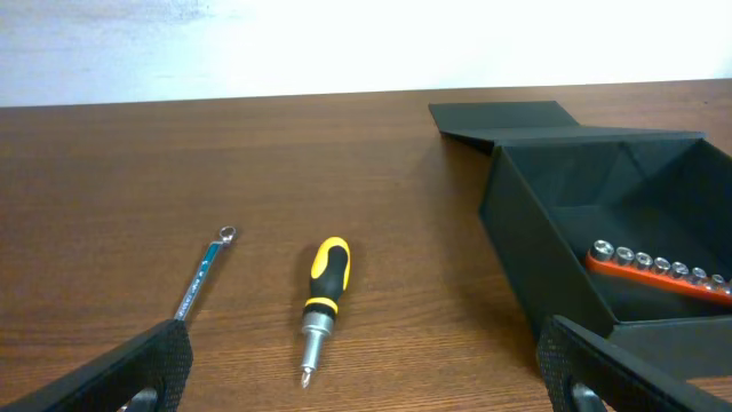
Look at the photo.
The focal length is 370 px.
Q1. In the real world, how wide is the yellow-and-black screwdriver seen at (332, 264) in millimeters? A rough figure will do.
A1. 23

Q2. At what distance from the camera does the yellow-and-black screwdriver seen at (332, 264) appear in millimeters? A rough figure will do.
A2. 288

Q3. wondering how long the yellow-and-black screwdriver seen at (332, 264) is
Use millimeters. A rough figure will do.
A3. 107

